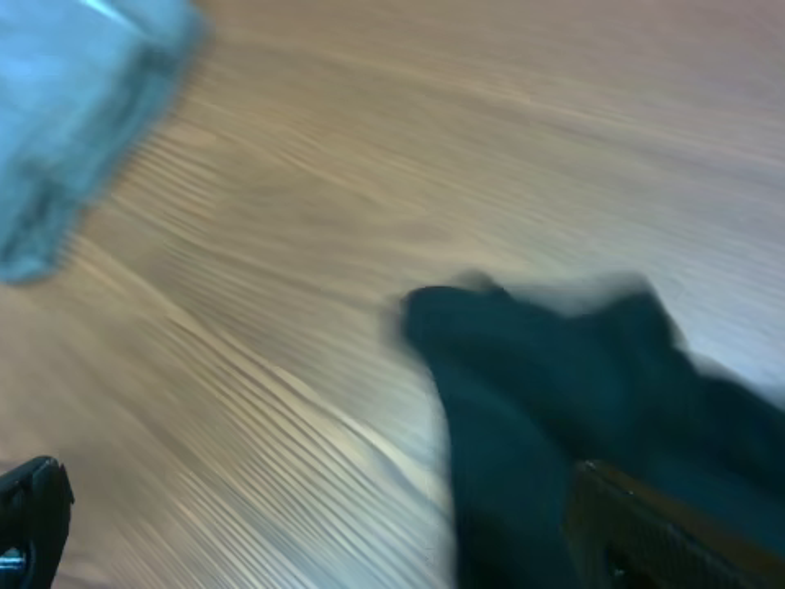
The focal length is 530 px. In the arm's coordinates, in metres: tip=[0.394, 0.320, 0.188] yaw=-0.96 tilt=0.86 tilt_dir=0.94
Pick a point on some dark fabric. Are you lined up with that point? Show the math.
Dark fabric: at (576, 386)
Going straight down, the gripper lands at: (454, 493)
Gap right in the picture: about 0.062 m
Gap up in the picture: about 0.049 m
Picture right, in the arm's axes = (cos(yaw), sin(yaw)) = (cos(-0.96), sin(-0.96)) = (0.574, -0.819)
Picture up, in the arm's axes = (-sin(yaw), cos(yaw)) = (0.819, 0.574)
Move = gap right * picture right + gap up * picture up = 0.062 * (0.574, -0.819) + 0.049 * (0.819, 0.574) = (0.076, -0.023) m
Goal = tip + move = (0.394, 0.320) + (0.076, -0.023) = (0.470, 0.297) m
Distance to move = sqrt(0.076^2 + (-0.023)^2) = 0.079 m
Lined up (within 0.02 m)? 0.079 >= 0.02, so no
